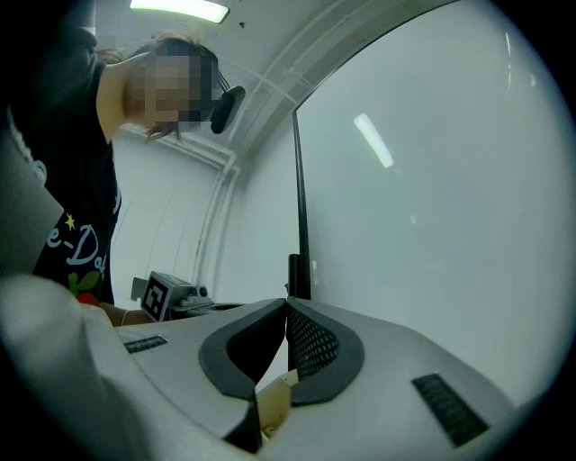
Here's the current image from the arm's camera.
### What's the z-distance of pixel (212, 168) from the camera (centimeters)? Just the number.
154.4

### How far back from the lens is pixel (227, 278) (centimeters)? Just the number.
124.3

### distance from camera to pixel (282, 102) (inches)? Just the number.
52.3

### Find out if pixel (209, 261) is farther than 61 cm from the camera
Yes.

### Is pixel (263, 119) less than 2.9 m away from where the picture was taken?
Yes.

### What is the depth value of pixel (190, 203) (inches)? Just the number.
50.0

